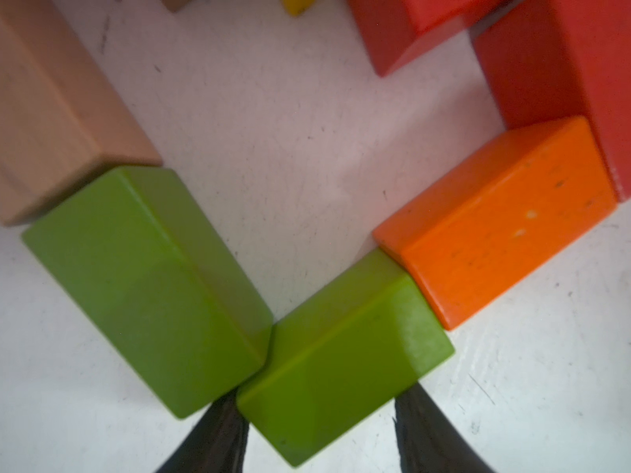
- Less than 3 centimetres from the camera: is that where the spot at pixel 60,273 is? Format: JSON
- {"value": false}
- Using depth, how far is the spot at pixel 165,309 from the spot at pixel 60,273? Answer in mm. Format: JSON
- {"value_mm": 25}
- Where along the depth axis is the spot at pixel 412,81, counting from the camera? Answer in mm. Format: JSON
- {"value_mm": 89}
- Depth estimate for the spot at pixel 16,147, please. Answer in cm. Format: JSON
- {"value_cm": 6}
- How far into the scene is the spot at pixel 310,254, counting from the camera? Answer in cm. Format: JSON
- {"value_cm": 10}
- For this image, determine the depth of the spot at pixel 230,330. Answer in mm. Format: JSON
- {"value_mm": 72}
